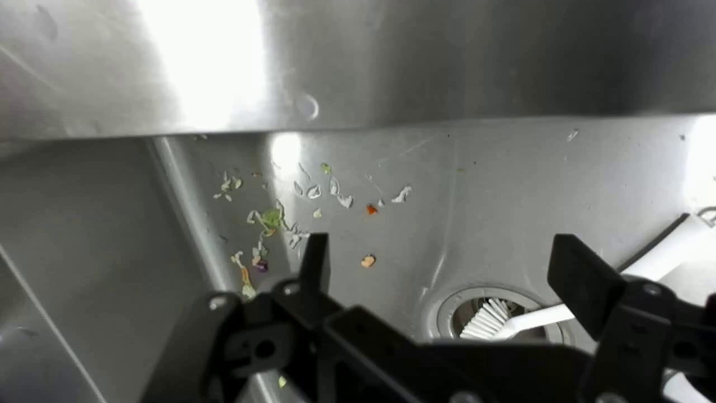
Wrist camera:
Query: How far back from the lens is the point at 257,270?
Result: 0.445 meters
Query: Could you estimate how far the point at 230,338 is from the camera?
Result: 0.100 meters
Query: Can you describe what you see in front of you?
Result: I'm looking down into a stainless steel sink with small food scraps scattered on the left side of the basin. A white brush lies at the lower right with its bristles over the drain. My black gripper fingers are visible along the bottom of the view.
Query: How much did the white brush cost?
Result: I can't tell its price from the image.
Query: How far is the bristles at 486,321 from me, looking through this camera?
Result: 0.374 meters
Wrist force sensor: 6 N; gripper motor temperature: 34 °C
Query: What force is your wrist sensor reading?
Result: 6 N.
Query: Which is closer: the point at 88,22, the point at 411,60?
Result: The point at 411,60
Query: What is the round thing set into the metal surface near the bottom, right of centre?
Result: A sink drain.
